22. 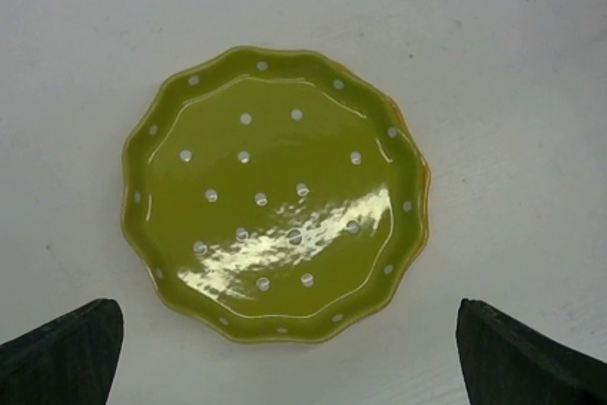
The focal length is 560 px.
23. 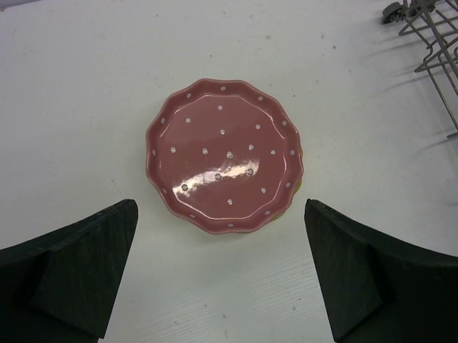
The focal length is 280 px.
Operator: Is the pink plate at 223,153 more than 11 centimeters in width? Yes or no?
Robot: yes
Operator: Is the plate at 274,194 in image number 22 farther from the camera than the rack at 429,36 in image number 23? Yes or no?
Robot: no
